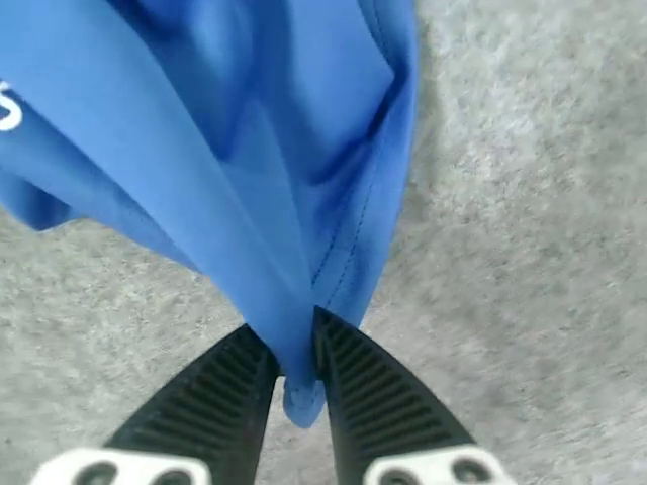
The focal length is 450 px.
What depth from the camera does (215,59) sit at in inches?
5.32

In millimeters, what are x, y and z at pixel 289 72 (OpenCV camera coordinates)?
(-13, -52, 139)

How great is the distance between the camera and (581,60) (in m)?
0.15

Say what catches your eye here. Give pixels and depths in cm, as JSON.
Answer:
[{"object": "blue shirt", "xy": [272, 151], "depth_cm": 14.9}]

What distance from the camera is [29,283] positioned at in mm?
178

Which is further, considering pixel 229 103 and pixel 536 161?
pixel 536 161

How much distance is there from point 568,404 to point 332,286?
0.433ft

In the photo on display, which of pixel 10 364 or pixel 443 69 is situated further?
pixel 10 364

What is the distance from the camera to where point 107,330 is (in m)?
0.19

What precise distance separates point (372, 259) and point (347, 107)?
0.168ft

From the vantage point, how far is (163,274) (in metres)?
0.18

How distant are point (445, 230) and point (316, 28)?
0.09 meters

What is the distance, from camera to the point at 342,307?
0.16 metres

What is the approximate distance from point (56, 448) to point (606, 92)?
0.893 feet

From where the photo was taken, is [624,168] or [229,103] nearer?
[229,103]

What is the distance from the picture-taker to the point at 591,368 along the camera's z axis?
200mm

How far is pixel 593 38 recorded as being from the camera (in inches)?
5.80

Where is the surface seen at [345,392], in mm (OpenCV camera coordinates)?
(3, 33, 99)
